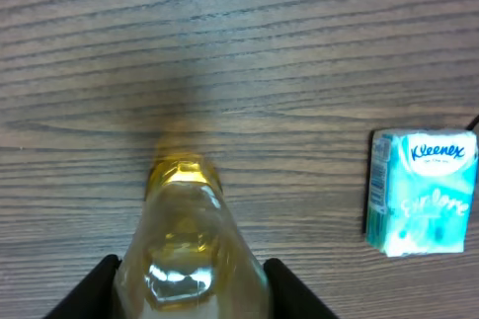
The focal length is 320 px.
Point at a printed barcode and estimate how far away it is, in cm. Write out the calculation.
Location: (377, 169)
Opposite edges: (377, 210), (378, 162)
Size in the image = √((378 - 377)² + (210 - 162)²) = 48 px
True size ≈ 3.0 cm
Depth = focal length × true size / size in the image = 320 × 3.0 / 48 = 20.0 cm
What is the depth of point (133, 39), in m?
0.17
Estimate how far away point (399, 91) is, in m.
0.20
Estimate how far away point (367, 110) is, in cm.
19.7
